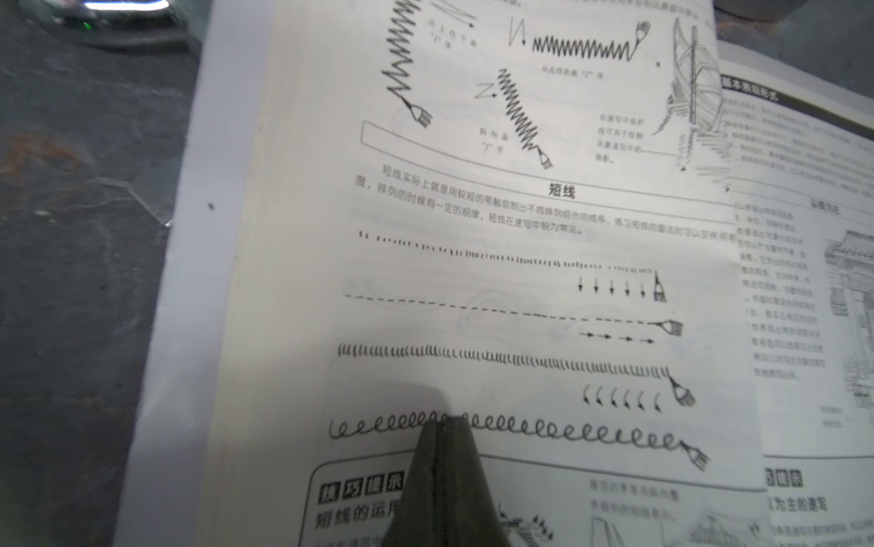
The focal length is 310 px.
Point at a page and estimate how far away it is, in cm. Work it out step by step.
Pixel: (487, 251)
Edge pixels: (234, 273), (739, 273)
Apparent span = 739 - 234 = 505 px
Physical span ≈ 18.1 cm
Depth = focal length × physical span / apparent span = 310 × 18.1 / 505 = 11.1 cm
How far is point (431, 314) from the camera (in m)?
0.101
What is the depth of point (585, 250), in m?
0.115
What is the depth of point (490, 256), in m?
0.110
